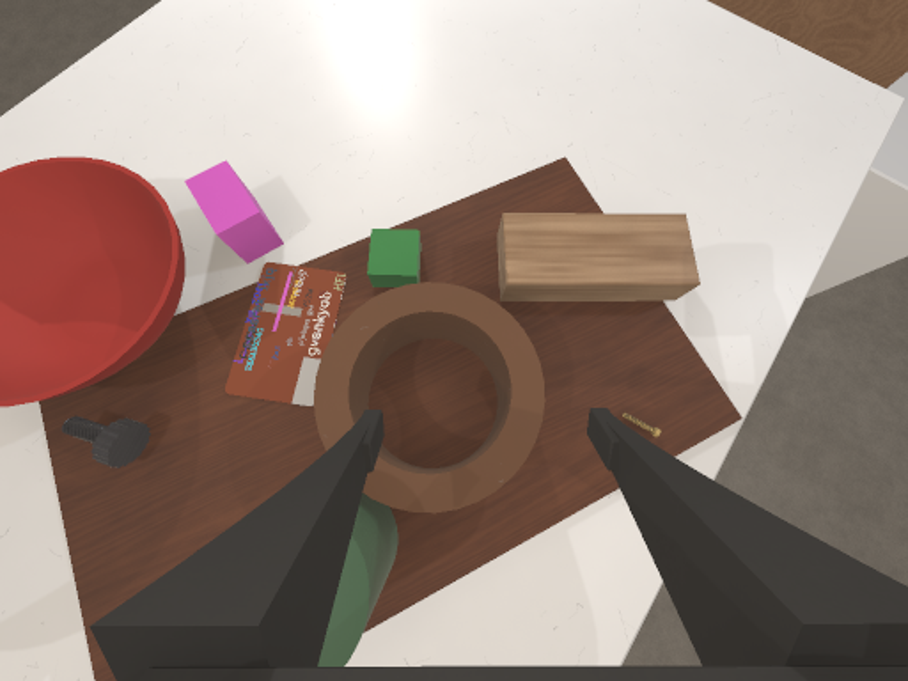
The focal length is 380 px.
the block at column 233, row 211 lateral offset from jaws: 5.4 inches to the left
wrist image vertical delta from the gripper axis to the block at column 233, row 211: 2.8 inches up
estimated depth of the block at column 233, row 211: 8.5 inches
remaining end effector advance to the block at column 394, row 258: 4.4 inches
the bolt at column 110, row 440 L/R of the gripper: left
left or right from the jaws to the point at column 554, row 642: right
